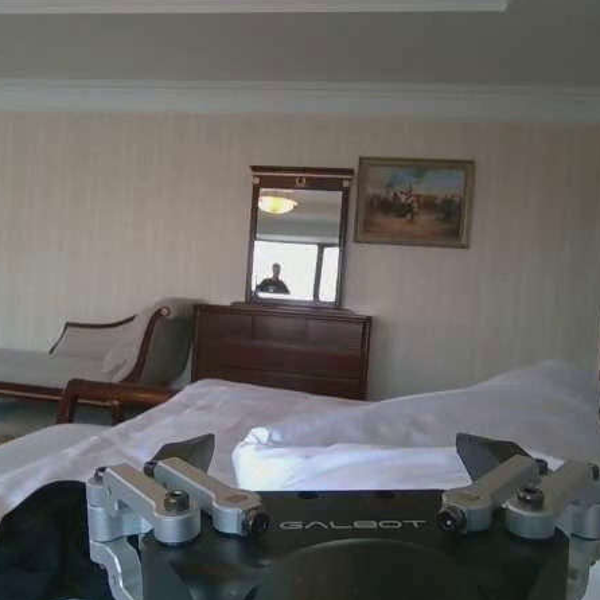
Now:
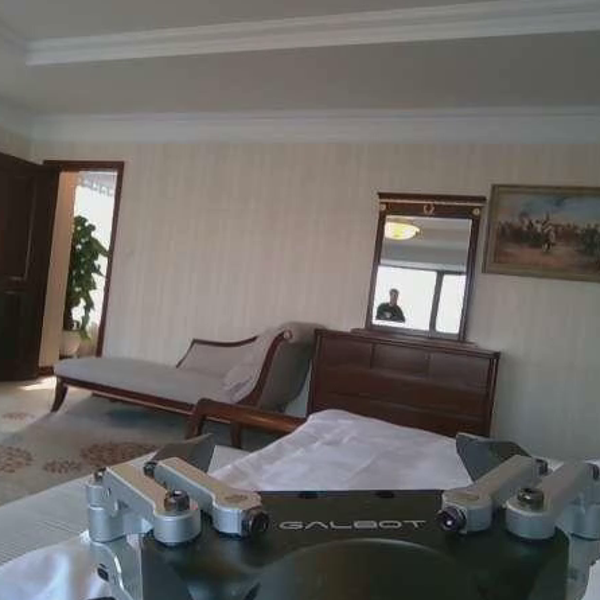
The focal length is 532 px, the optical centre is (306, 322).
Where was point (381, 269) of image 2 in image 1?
[258, 244]
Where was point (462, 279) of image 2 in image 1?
[336, 250]
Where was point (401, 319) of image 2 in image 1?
[285, 292]
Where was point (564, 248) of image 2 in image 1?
[426, 217]
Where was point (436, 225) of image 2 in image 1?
[310, 198]
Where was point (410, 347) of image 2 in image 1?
[290, 317]
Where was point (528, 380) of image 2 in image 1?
[399, 341]
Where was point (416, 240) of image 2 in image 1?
[292, 214]
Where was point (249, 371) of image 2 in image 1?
[128, 352]
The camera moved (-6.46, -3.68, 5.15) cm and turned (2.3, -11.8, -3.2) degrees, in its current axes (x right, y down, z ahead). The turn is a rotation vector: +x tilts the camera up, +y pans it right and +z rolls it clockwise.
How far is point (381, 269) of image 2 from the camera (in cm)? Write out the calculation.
Same point in image 1: (258, 244)
Lens distortion: small
With the camera's turn undone = (258, 244) rotated by (-2.3, 11.8, 3.2) degrees = (372, 266)
Shift in x = 372 - 381 = -9 px, too small to triangulate
Depth by eye: about 376.6 cm
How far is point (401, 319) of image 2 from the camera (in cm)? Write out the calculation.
Same point in image 1: (285, 292)
Lens distortion: small
With the camera's turn undone = (285, 292) rotated by (-2.3, 11.8, 3.2) degrees = (396, 315)
Shift in x = 396 - 401 = -5 px, too small to triangulate
Depth by eye: about 372.1 cm
